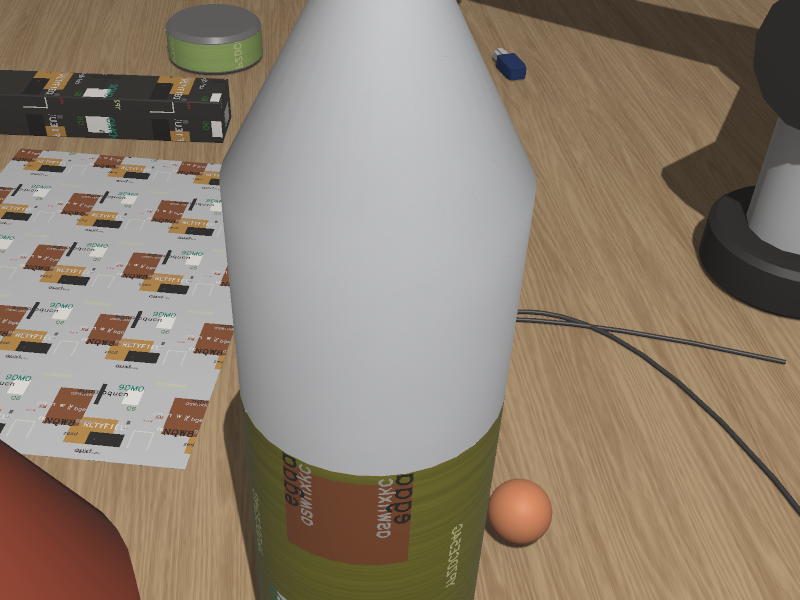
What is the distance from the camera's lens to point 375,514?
28.4 centimetres

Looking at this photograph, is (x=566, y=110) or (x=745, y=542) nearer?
(x=745, y=542)

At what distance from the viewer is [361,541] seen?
29.2 cm

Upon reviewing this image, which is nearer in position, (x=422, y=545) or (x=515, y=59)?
(x=422, y=545)

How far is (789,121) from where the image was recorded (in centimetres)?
52.9

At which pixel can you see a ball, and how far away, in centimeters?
[519, 511], 42.4 centimeters

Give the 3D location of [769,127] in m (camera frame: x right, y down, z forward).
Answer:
(0.314, -0.147, 0.785)

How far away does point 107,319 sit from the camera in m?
0.559

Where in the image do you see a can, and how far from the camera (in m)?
[214, 39], 0.801 m

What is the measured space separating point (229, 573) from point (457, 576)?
141mm

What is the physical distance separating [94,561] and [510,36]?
806mm

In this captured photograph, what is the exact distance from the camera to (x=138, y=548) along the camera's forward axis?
0.433m

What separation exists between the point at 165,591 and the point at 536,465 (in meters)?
0.194

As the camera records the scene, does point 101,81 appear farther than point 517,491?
Yes

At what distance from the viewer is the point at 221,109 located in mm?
717

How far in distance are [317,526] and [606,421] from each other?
0.845 feet

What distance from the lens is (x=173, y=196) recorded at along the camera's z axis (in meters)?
0.667

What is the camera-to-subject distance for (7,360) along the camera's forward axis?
52.8cm

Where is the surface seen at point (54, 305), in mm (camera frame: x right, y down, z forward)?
(-212, 3, 567)
